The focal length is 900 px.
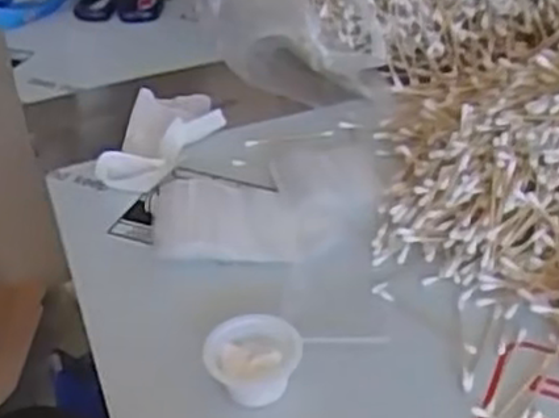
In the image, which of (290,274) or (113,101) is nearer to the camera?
(290,274)

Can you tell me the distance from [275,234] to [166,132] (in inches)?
5.92

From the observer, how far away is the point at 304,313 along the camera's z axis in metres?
0.564

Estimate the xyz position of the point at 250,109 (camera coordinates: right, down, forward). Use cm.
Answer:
(-2.4, -8.3, 74.8)

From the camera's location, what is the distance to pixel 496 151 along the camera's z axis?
58.6 cm

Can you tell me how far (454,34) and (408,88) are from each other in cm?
6.1

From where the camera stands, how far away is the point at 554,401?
49.6 cm

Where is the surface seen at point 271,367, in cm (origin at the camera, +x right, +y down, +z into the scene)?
(-0.4, 8.7, 50.0)

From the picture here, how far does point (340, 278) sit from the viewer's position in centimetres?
58.3

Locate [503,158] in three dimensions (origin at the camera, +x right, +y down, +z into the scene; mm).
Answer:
(146, -33, 584)

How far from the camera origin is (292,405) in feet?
1.667

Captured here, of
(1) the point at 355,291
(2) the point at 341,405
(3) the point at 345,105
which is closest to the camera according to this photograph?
(2) the point at 341,405

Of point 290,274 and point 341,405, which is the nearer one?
point 341,405

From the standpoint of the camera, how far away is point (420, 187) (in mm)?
603

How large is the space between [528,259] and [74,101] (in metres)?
0.444

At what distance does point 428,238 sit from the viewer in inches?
23.22

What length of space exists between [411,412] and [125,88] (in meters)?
0.435

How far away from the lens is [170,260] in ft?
1.965

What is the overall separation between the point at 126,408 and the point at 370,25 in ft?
1.229

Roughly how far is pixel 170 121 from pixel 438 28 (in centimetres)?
23.4

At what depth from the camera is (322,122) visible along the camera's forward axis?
28.73 inches

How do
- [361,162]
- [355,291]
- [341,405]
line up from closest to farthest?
1. [341,405]
2. [355,291]
3. [361,162]

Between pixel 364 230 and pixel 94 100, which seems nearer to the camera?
pixel 364 230
